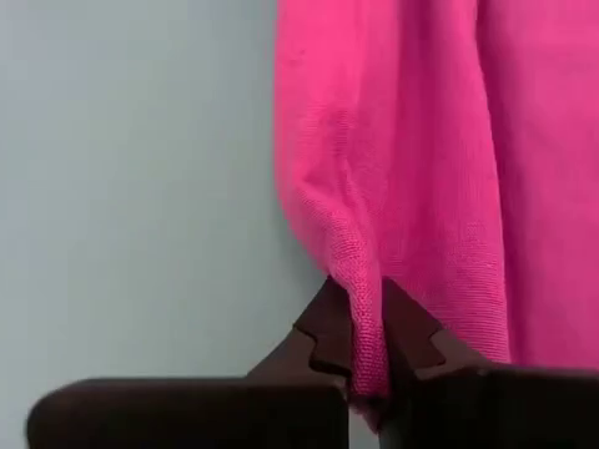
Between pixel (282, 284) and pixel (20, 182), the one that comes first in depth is pixel (282, 284).
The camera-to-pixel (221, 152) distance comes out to 181 millimeters.
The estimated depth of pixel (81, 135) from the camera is 195 millimeters.
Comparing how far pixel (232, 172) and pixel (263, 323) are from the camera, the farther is pixel (232, 172).
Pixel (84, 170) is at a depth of 187 millimeters.
